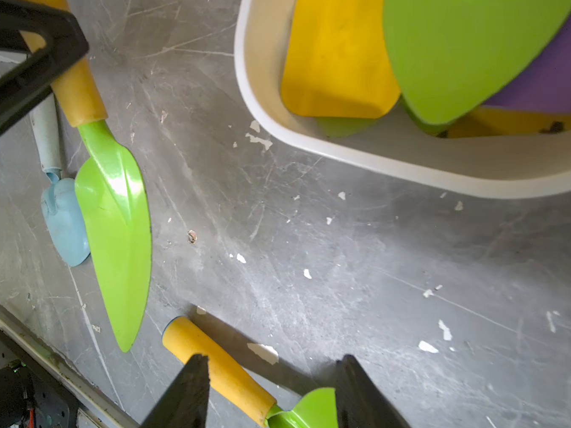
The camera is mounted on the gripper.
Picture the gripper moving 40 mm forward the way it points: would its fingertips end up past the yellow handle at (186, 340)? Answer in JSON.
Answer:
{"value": false}
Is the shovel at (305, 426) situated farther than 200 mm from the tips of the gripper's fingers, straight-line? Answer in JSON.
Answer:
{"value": false}
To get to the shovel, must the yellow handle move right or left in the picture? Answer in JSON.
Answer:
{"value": "right"}
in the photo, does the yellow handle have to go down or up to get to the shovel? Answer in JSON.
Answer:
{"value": "down"}
